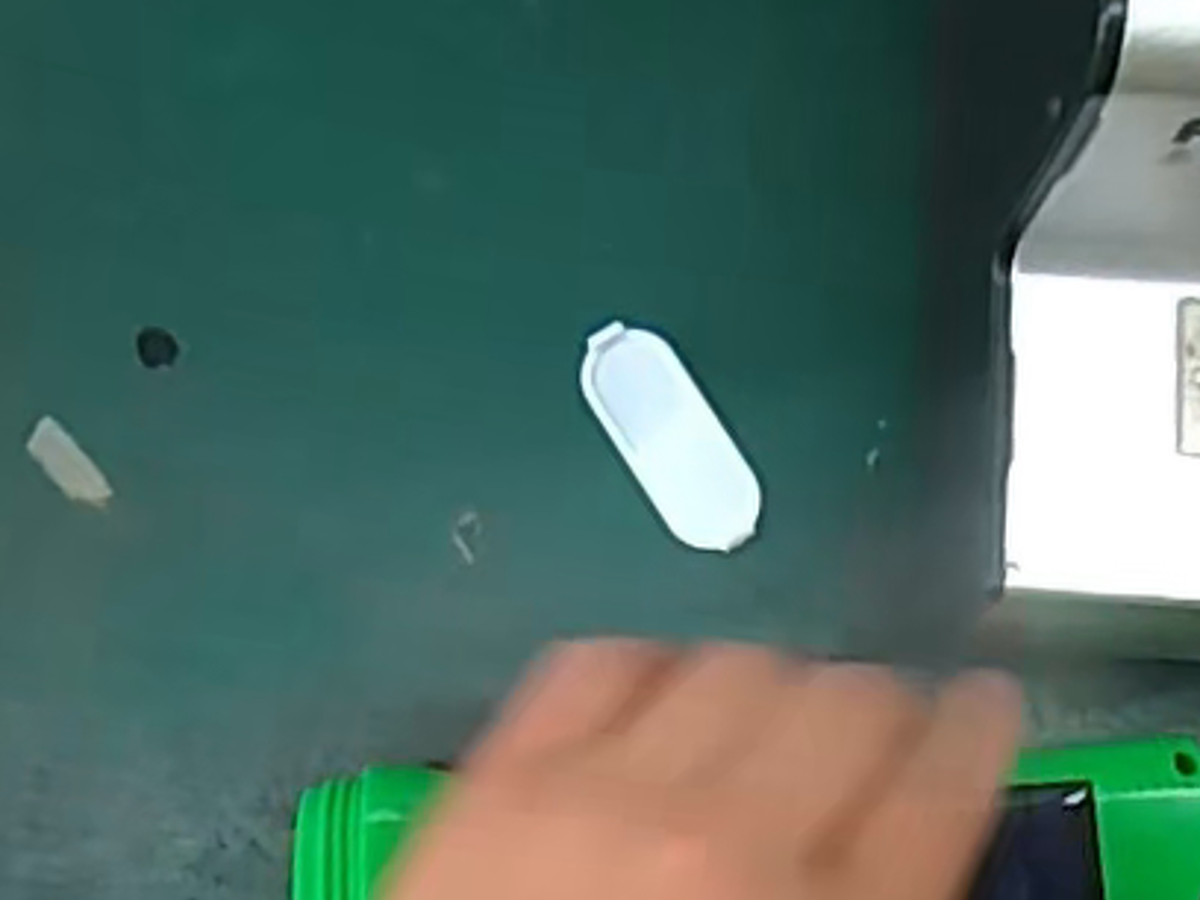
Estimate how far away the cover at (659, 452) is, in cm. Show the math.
Edges: (598, 328), (740, 547)
Physical span ≈ 5.3 cm
Span in pixels = √((740 - 598)² + (547 - 328)²) = 261 px
Focal length ≈ 1650 px
Distance from the camera = focal length × physical span / span in pixels = 1650 × 5.3 / 261 = 33.5 cm
